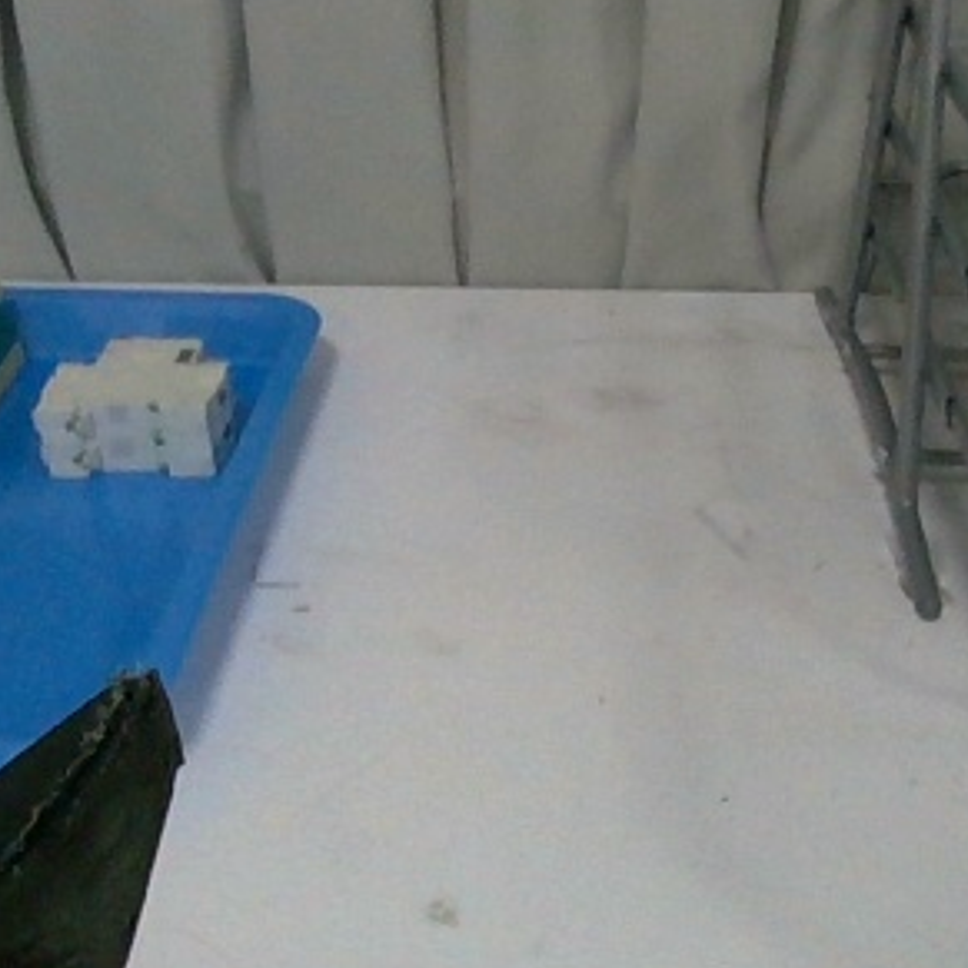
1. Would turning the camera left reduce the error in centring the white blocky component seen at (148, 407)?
yes
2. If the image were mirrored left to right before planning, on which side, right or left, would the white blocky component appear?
right
